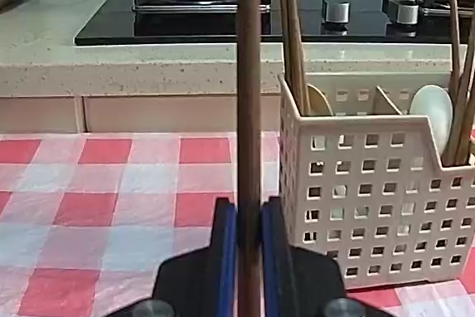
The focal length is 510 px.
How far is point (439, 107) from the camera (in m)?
0.370
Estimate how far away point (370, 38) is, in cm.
65.8
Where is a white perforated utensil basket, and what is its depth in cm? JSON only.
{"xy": [368, 196], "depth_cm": 32.3}
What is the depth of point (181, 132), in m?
0.609
